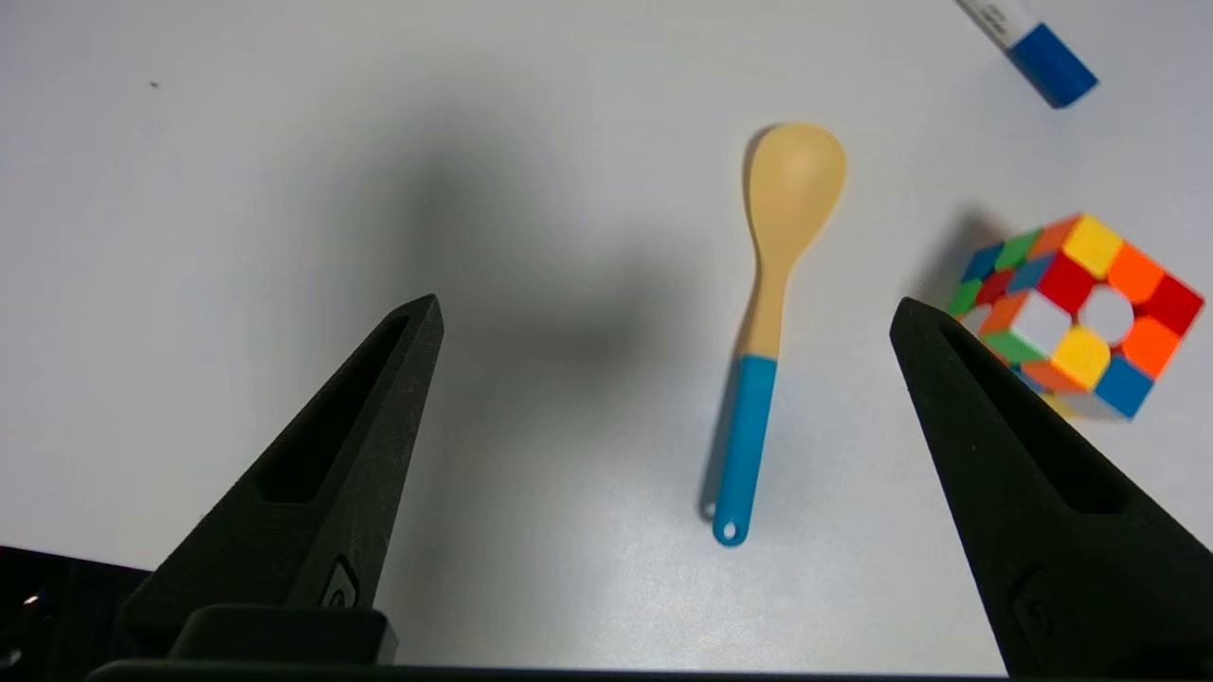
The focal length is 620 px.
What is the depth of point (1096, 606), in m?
0.07
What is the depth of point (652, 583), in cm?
25.8
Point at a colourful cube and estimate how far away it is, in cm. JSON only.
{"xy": [1077, 314], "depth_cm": 21.7}
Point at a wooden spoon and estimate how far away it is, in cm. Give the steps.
Location: (777, 285)
Edge pixels: (741, 544), (801, 123)
Size in pixels = √((801 − 741)² + (544 − 123)²) = 425 px
True size ≈ 17.6 cm
Depth = focal length × true size / size in pixels = 620 × 17.6 / 425 = 25.7 cm
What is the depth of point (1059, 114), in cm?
28.3
